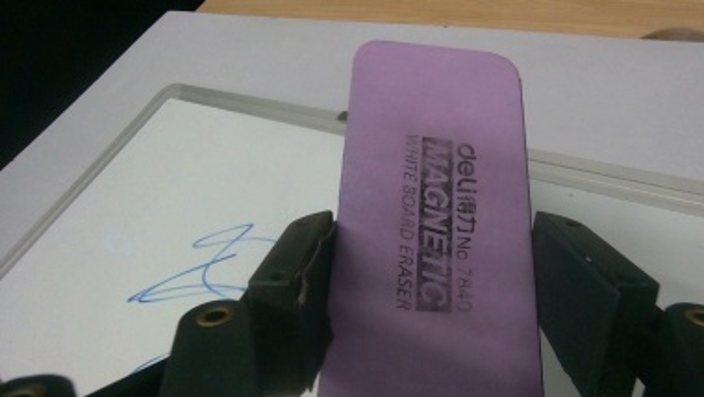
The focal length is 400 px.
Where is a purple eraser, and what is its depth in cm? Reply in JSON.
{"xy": [428, 381], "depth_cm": 8.3}
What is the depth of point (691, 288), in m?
0.156
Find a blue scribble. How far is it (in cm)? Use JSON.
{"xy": [189, 282], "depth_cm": 24.2}
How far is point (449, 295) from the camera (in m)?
0.088
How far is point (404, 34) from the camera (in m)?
0.321
